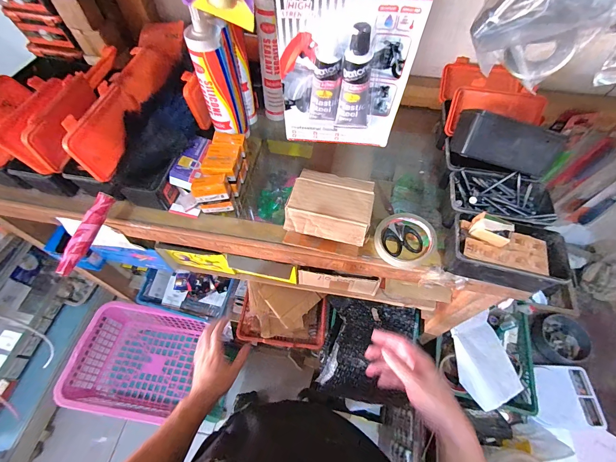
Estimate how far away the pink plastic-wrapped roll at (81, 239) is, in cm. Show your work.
Edge pixels: (108, 194), (61, 276)
True span ~ 13.2 cm
Apparent span = sqrt((108 - 61)**2 + (276 - 194)**2) = 95 px
Focal length ~ 300 px
Depth = focal length * true span / apparent span = 300 * 13.2 / 95 = 41.7 cm
